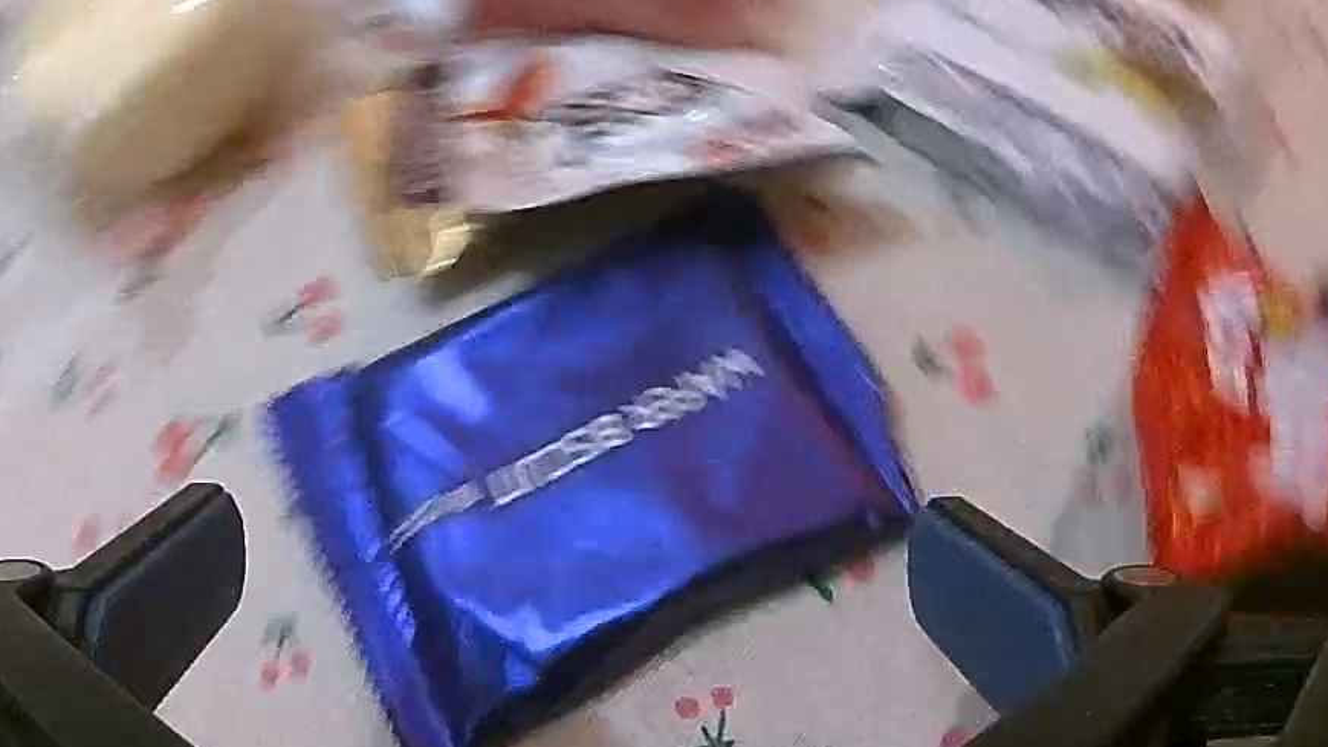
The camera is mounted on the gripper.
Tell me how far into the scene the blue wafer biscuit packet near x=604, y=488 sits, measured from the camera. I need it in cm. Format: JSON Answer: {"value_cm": 19.8}
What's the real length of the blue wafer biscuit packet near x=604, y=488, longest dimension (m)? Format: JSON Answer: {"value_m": 0.106}
